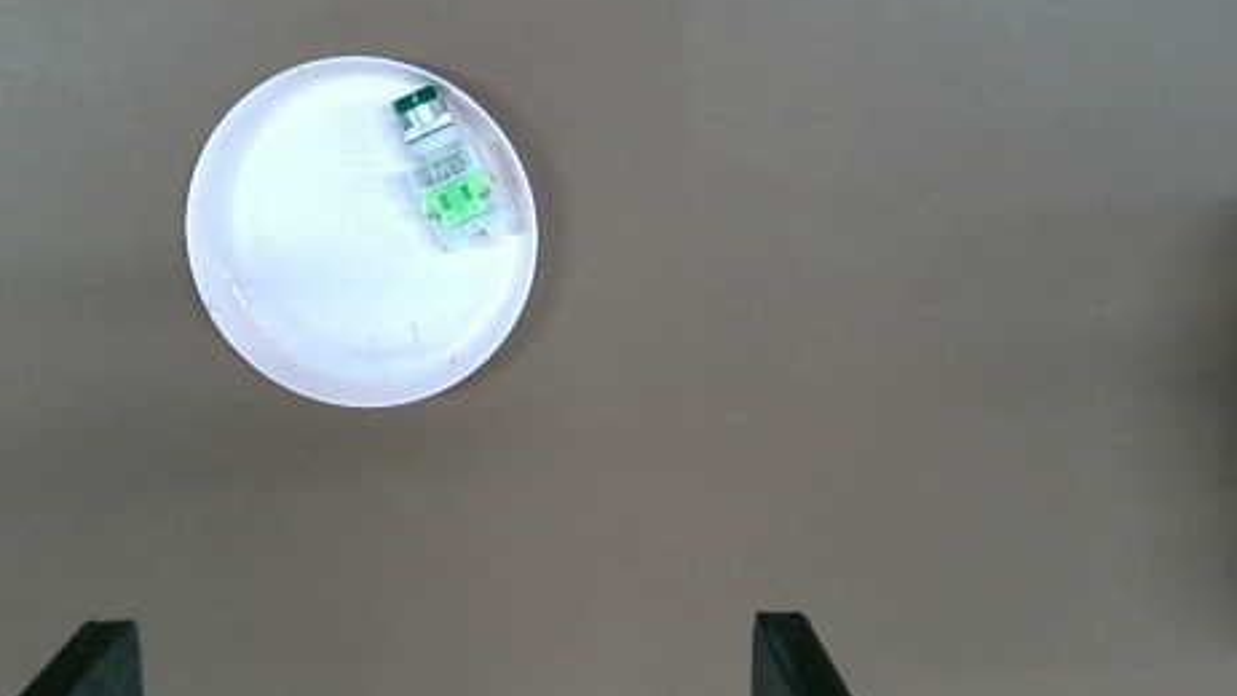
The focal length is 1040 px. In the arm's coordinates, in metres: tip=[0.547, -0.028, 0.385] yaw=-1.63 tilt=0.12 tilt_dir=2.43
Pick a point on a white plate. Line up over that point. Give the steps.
White plate: at (325, 274)
Where the gripper would land: (553, 231)
Error right in the picture ≈ -0.123 m
Error up in the picture ≈ -0.022 m
Picture right, in the arm's axes = (cos(yaw), sin(yaw)) = (cos(-1.63), sin(-1.63)) = (-0.059, -0.998)
Picture up, in the arm's axes = (-sin(yaw), cos(yaw)) = (0.998, -0.059)
Move = error right · picture right + error up · picture up = -0.123 · (-0.059, -0.998) + (-0.022) · (0.998, -0.059) = (-0.015, 0.124) m
Target = tip + move = (0.547, -0.028) + (-0.015, 0.124) = (0.532, 0.096) m
Length of the move = √((-0.015)² + 0.124²) = 0.125 m
Already lined up (within 0.02 m)? 0.125 ≥ 0.02, so no
